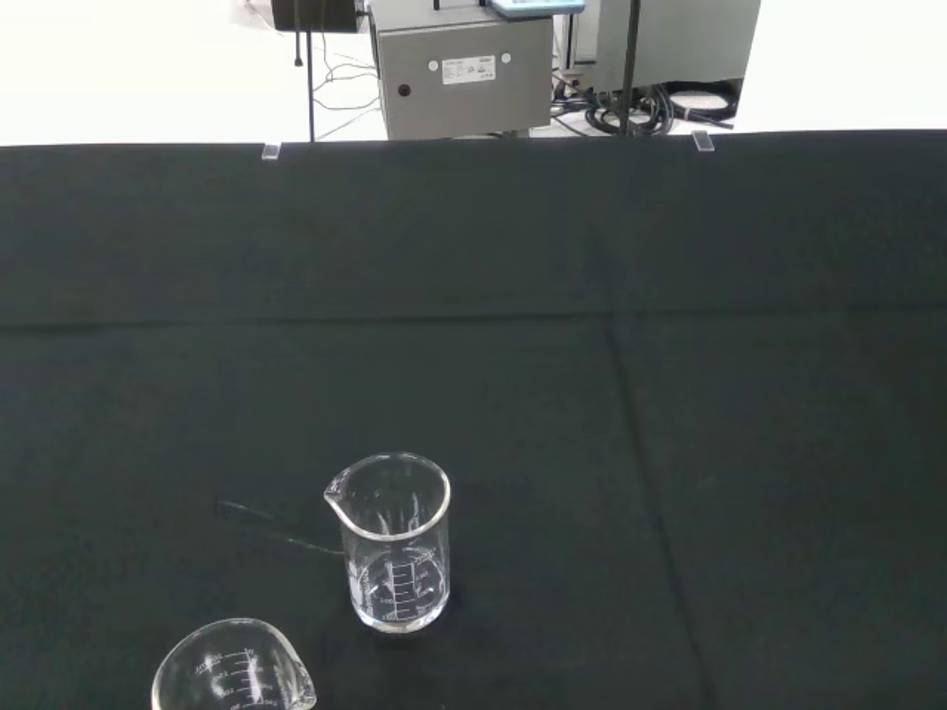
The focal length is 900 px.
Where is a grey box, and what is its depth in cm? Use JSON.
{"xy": [460, 67], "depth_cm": 193.3}
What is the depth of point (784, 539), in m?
0.623
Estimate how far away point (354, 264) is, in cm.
87.1
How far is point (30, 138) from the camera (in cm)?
225.2
